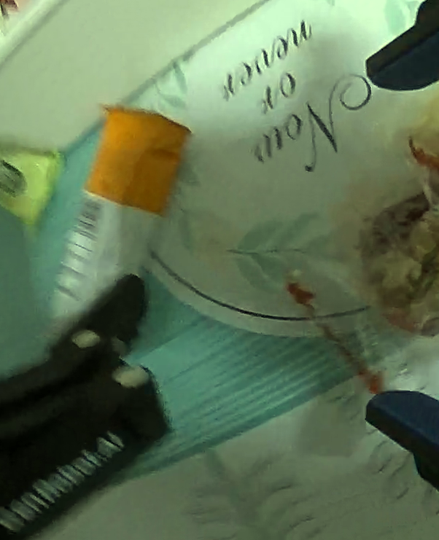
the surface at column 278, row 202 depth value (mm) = 180
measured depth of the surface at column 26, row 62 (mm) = 153
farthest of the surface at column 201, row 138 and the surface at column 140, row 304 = surface at column 201, row 138
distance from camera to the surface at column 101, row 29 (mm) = 157
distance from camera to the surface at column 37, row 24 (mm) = 138
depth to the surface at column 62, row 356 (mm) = 123
